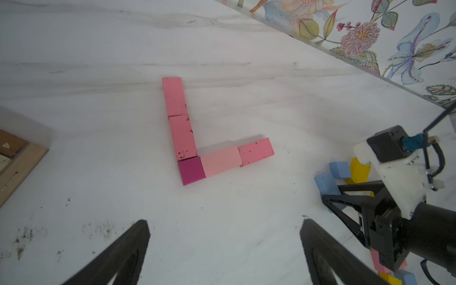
Q1. How big is the pale pink block at (224, 159) along its longest side, in inches? A rough figure will do. Don't use digits.
A1. two inches

Q2. Would the pale pink block at (224, 159) make it through a 0.5 inches-wide passage? Yes or no?
A2. no

Q3. Is the magenta square's width bigger than 2.4 inches? Yes or no?
A3. no

Q4. Okay, the yellow block at (360, 170) versus the pale pink block at (224, 159): which one's closer to the camera?
A4. the pale pink block

Q5. Can you tell how far the magenta square is from the camera, in inches? A rough figure will do. Don't use digits.
A5. eight inches

